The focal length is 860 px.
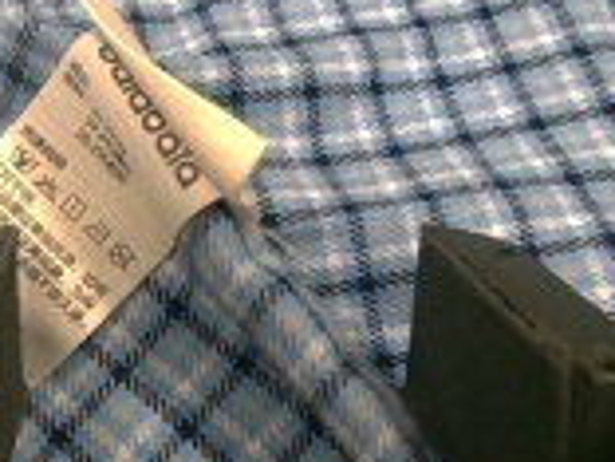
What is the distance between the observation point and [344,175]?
11.9 centimetres

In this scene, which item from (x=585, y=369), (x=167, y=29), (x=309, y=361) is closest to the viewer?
(x=585, y=369)

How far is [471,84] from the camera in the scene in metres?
0.136

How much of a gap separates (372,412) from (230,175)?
0.104 feet

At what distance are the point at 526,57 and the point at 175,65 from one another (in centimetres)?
5.5

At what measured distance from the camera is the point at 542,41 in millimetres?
143

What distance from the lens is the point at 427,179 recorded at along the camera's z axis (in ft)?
0.404

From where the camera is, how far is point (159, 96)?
84mm

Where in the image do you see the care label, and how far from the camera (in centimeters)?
(96, 207), 10.2 centimeters

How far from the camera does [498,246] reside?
93 millimetres

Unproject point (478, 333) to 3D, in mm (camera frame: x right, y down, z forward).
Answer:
(15, 10, 84)

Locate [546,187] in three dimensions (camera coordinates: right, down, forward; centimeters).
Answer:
(3.2, -0.6, 12.6)

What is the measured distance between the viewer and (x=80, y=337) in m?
0.102

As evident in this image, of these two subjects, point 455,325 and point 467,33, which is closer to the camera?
point 455,325

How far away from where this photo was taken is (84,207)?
103 millimetres

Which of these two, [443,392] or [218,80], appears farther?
[218,80]
